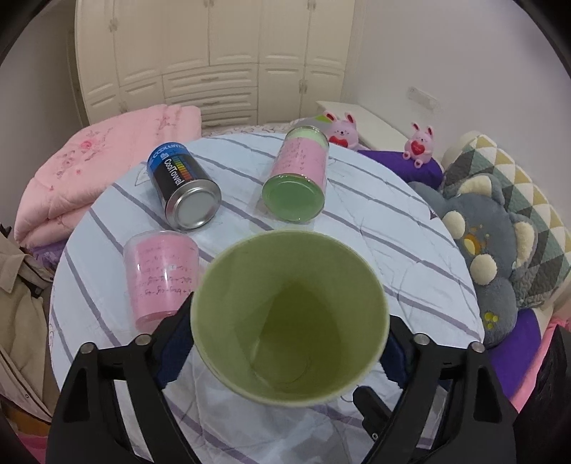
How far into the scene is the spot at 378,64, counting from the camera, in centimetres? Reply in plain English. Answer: Looking through the camera, the spot at 378,64 is about 114.1 cm away.
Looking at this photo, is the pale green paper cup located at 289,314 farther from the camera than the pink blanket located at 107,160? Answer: no
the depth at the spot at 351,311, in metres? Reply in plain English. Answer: Seen from the camera, the spot at 351,311 lies at a depth of 0.106 m.
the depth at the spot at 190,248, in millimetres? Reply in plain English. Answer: The distance between the lens and the spot at 190,248 is 165 mm.
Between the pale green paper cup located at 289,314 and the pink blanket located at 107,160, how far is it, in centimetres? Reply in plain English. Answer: From the pink blanket located at 107,160 to the pale green paper cup located at 289,314 it is 91.4 cm.
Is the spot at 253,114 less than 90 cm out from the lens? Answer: no
